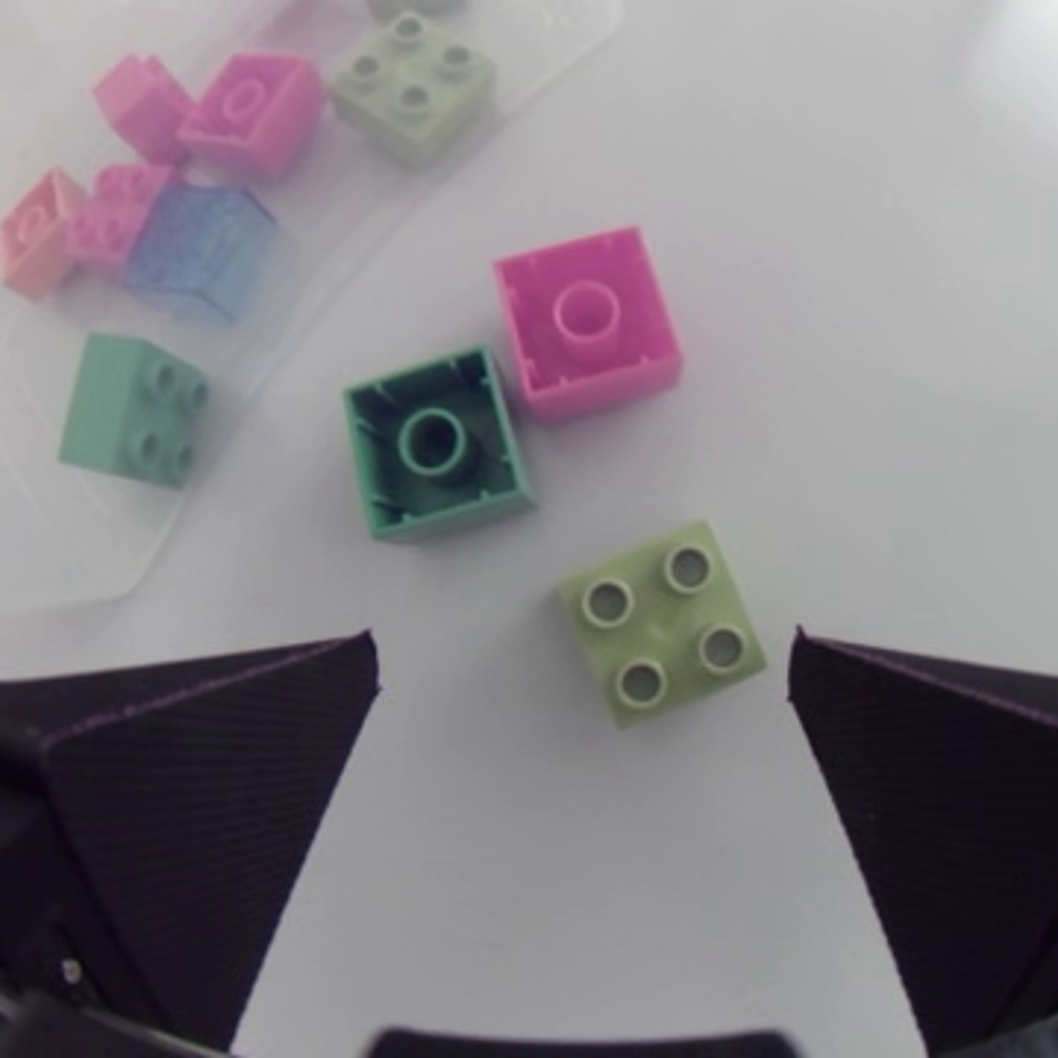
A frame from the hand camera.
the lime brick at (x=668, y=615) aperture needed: 31 millimeters
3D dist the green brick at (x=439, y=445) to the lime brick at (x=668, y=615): 57 millimeters
